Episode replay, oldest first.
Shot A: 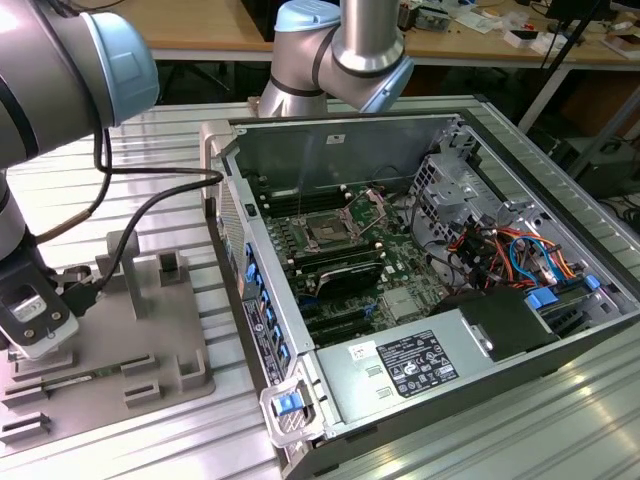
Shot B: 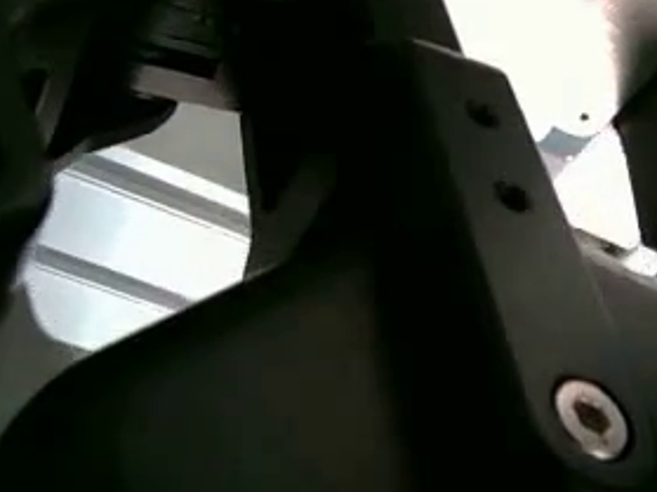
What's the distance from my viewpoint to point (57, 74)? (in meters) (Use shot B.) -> That's 0.099 m.
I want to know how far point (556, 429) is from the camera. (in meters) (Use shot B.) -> Around 0.065 m.
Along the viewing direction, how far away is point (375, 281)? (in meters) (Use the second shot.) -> Roughly 0.082 m from the viewpoint.
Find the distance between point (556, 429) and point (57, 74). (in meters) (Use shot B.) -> Roughly 0.063 m in a straight line.
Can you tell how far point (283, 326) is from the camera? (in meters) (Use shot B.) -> I'd say 0.075 m.
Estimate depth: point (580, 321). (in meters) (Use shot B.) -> Looks like 0.075 m.
